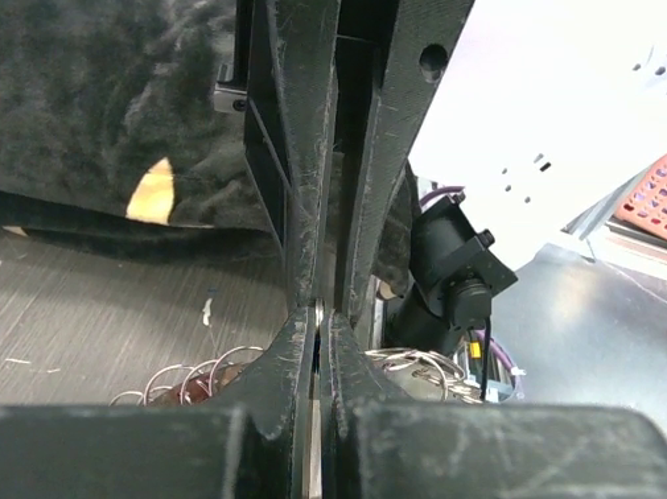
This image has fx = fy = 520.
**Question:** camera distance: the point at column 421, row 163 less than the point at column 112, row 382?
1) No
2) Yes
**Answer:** 1)

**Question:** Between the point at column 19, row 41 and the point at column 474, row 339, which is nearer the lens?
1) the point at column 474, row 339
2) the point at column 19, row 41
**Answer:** 2)

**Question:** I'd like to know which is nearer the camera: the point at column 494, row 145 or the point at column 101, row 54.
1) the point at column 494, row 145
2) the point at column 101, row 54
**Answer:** 2)

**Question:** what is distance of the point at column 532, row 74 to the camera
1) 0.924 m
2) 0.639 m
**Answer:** 2)

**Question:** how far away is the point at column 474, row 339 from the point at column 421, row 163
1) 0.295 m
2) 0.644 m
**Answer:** 1)

